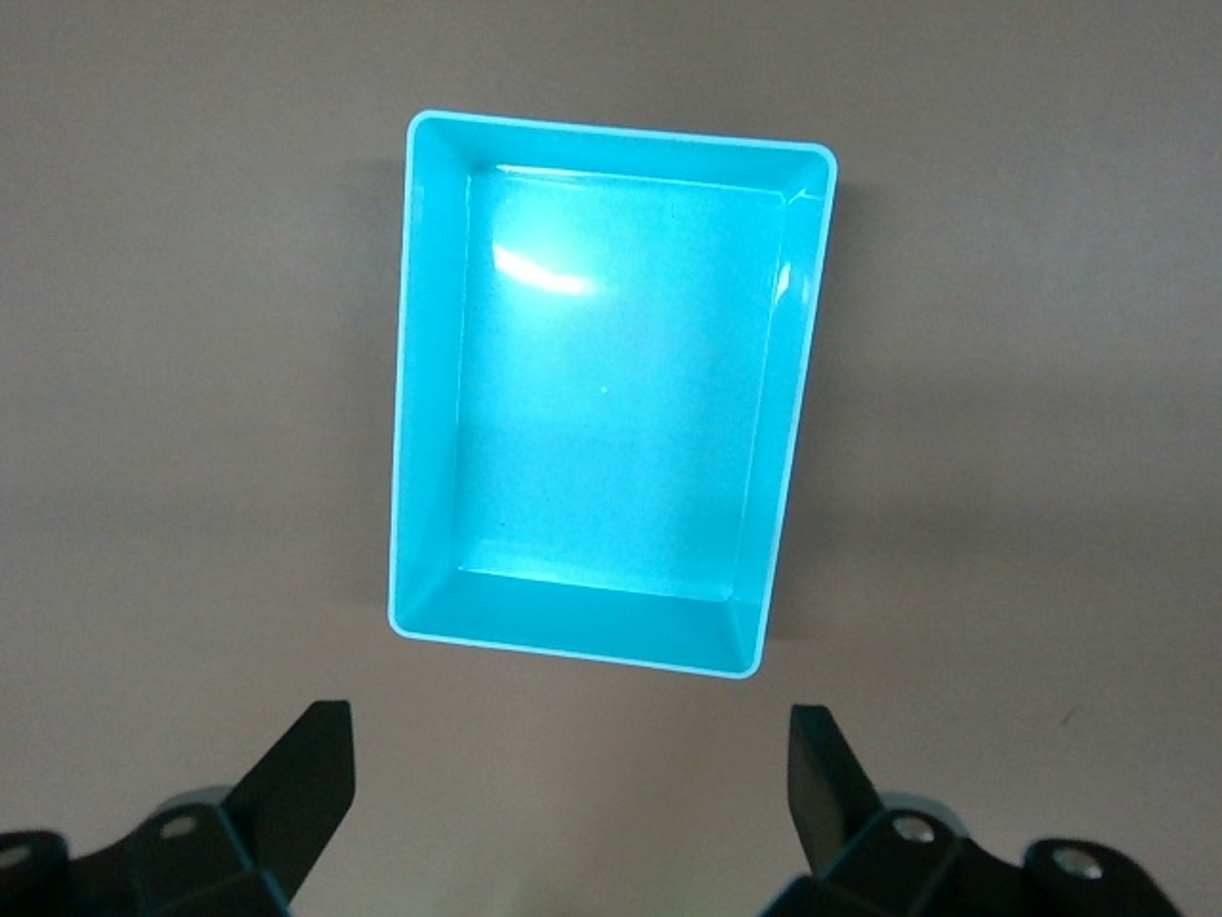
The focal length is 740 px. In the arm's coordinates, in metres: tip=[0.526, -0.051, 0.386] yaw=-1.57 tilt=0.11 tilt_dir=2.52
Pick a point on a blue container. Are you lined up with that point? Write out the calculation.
Blue container: at (613, 285)
Where the gripper would land: (636, 458)
Error right in the picture ≈ -0.015 m
Error up in the picture ≈ 0.124 m
Picture right, in the arm's axes = (cos(yaw), sin(yaw)) = (cos(-1.57), sin(-1.57)) = (0.001, -1.000)
Picture up, in the arm's axes = (-sin(yaw), cos(yaw)) = (1.000, 0.001)
Move = error right × picture right + error up × picture up = -0.015 × (0.001, -1.000) + 0.124 × (1.000, 0.001) = (0.124, 0.015) m
New position = tip + move = (0.526, -0.051) + (0.124, 0.015) = (0.650, -0.036) m
Length of the move = √(0.124² + 0.015²) = 0.125 m
Lined up (within 0.02 m)? 0.125 ≥ 0.02, so no
